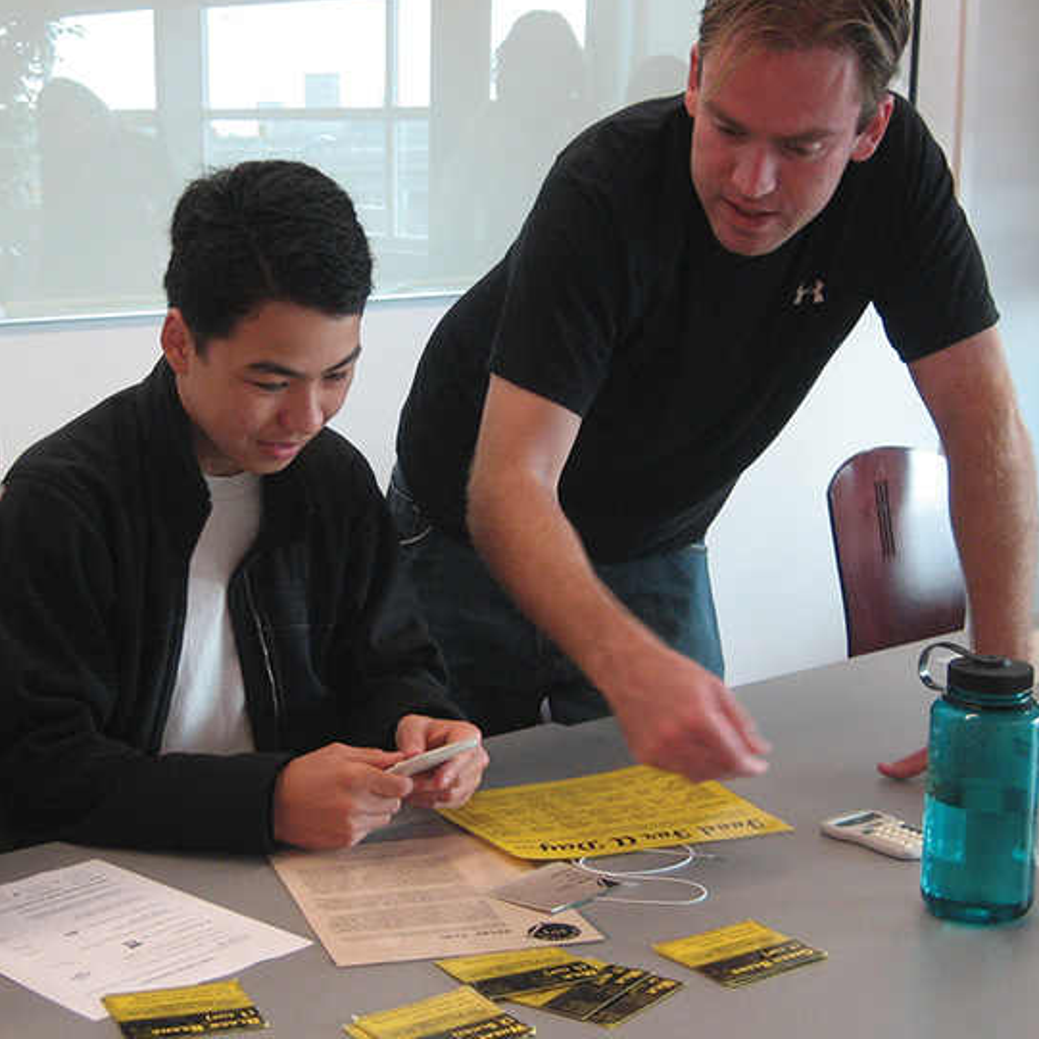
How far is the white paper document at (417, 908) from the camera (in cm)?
122.0
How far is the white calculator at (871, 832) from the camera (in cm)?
136.4
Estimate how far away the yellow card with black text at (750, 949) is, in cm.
113.5
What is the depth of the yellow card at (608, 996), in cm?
106.5
